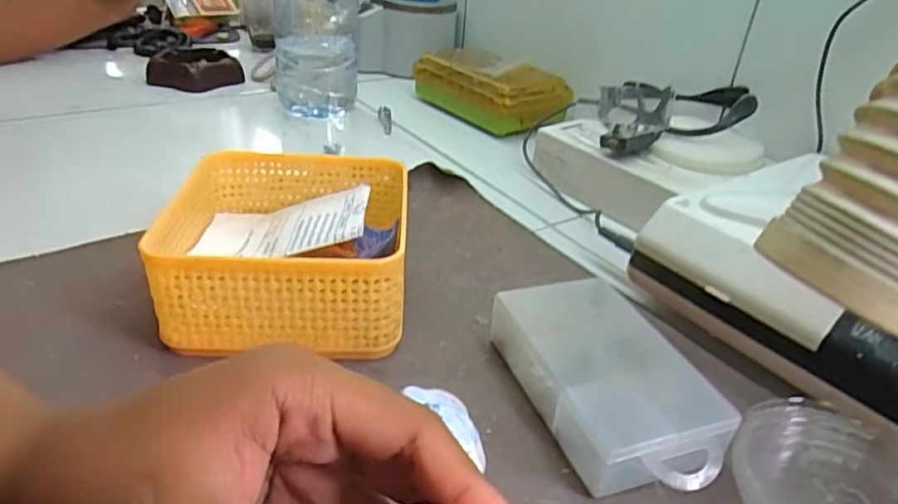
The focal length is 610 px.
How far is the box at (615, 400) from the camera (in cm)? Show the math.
Edge pixels: (509, 291), (698, 489)
Physical size ≈ 13.7 cm
Size in pixels = √((698 - 509)² + (489 - 291)²) = 274 px
Depth = focal length · physical size / size in pixels = 610 · 13.7 / 274 = 30.5 cm
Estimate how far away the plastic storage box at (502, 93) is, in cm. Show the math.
Edge pixels: (416, 60), (550, 114)
Physical size ≈ 16.1 cm
Size in pixels = √((550 - 416)² + (114 - 60)²) = 144 px
Depth = focal length · physical size / size in pixels = 610 · 16.1 / 144 = 68.2 cm
